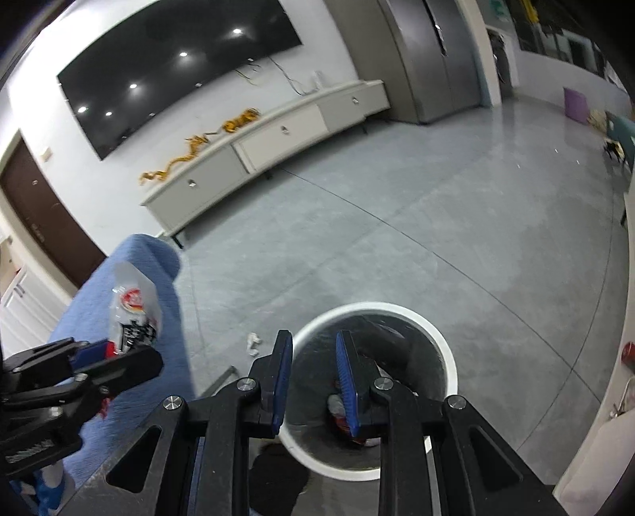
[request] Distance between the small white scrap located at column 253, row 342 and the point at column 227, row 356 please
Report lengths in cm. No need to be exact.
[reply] 11 centimeters
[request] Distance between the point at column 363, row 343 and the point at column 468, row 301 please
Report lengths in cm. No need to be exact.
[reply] 36 centimeters
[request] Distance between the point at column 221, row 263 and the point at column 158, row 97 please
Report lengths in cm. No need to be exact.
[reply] 117 centimeters
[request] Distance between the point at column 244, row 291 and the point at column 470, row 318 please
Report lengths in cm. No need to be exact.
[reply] 76 centimeters
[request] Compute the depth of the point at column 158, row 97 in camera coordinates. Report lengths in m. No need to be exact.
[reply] 0.96 meters
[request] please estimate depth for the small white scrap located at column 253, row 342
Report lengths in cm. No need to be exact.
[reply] 71 centimeters
